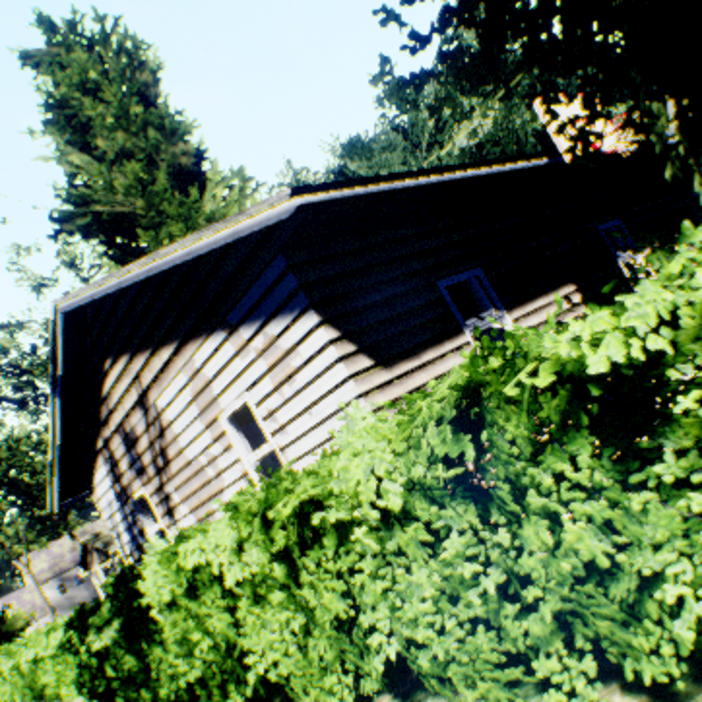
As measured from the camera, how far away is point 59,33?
23.7m

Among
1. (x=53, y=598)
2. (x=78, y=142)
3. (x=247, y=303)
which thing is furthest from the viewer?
(x=53, y=598)

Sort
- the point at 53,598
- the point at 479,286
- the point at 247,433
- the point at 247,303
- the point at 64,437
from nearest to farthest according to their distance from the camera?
the point at 247,303 → the point at 479,286 → the point at 64,437 → the point at 247,433 → the point at 53,598

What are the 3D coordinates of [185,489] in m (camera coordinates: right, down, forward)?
(-2.81, 2.42, 11.07)

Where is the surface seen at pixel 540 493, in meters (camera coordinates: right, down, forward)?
(1.08, 0.81, 3.39)

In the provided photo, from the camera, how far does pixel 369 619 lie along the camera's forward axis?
15.8 ft

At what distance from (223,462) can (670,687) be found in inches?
290

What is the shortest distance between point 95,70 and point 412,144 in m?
31.2

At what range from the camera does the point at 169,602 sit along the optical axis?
814 cm

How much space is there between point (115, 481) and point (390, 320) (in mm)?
8494

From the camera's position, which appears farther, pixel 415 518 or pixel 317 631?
pixel 317 631

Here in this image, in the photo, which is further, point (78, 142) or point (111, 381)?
point (78, 142)

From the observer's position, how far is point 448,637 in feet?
13.4

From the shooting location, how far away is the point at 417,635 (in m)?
4.10

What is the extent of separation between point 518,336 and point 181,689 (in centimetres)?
822

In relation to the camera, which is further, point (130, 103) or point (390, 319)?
point (130, 103)

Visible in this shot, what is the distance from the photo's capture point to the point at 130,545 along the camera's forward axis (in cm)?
1408

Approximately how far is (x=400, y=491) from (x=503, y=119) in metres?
41.8

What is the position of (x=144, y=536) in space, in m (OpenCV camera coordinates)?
(-4.19, 3.85, 13.28)

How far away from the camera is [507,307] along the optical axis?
8.97 meters

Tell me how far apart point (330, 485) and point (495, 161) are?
16.6 feet

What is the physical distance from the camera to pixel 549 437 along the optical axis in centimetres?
335

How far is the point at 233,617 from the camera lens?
23.9 feet
